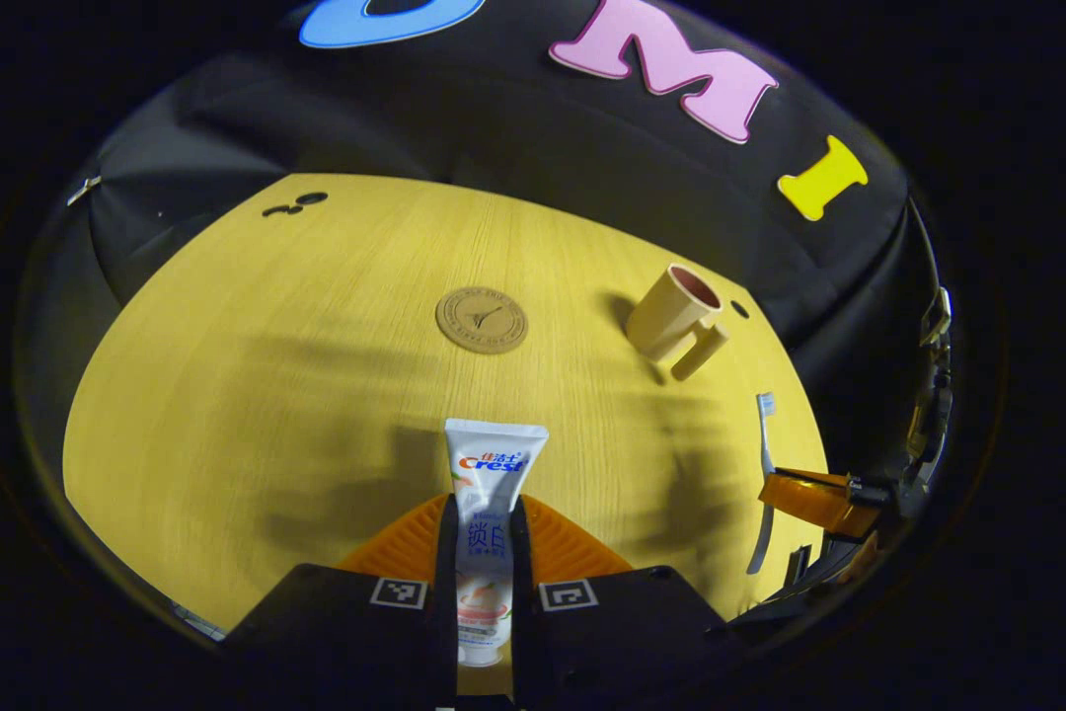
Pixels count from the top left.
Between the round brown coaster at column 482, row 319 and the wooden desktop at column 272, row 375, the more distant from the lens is the round brown coaster.
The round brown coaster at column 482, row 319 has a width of 4 inches.
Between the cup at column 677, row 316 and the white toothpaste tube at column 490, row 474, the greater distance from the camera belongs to the cup.
